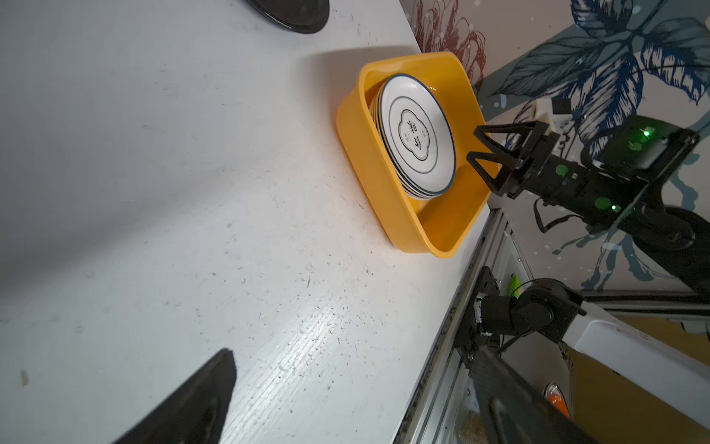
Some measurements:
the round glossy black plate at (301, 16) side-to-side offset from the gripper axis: Left by 6.2 cm
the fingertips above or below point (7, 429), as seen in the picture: Above
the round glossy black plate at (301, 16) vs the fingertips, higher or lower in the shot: Higher
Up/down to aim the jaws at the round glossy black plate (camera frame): Up
